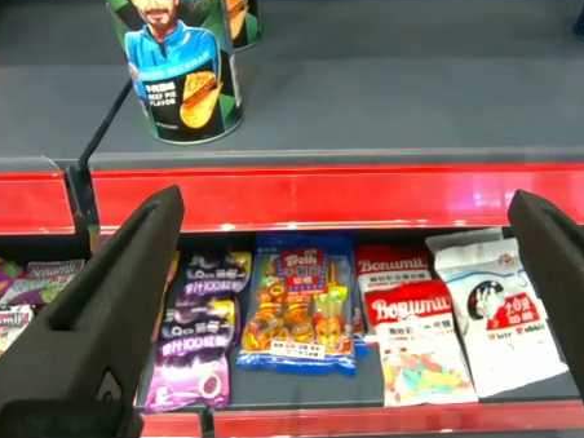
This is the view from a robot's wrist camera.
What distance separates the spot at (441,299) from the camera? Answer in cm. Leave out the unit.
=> 60.7
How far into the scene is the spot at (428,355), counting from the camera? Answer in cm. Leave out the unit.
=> 57.4
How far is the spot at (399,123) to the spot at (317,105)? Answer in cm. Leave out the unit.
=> 6.2
